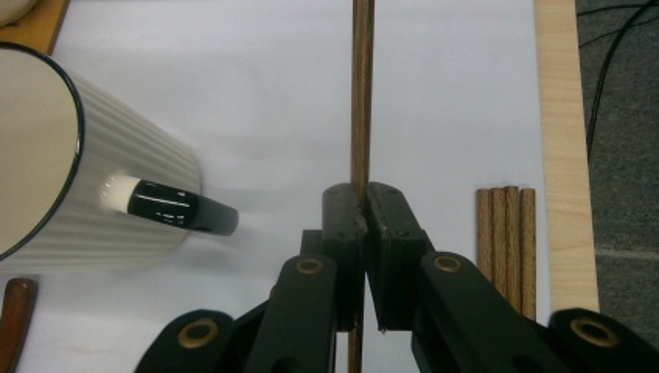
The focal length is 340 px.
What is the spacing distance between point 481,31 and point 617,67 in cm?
95.2

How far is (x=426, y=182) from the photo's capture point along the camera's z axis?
19.5 cm

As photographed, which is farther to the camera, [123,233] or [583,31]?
[583,31]

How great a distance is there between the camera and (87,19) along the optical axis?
243 millimetres

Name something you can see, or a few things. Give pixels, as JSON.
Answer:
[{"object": "chopstick", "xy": [361, 94]}]

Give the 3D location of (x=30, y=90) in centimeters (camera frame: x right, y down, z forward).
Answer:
(-13.3, -4.3, 15.0)

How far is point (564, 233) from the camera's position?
200 millimetres

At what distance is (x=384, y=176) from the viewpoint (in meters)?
0.198

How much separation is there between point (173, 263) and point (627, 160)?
3.398ft

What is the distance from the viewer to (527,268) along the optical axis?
0.570ft

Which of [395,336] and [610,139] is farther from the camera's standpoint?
[610,139]

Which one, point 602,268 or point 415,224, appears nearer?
point 415,224

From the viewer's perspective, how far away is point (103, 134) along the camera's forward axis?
0.406ft

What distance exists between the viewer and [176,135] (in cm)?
21.7

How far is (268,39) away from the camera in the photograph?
0.224 meters

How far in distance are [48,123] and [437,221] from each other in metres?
0.212

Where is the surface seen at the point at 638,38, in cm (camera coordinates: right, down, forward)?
(80.5, -38.9, 87.8)

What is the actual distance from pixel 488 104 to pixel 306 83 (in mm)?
111
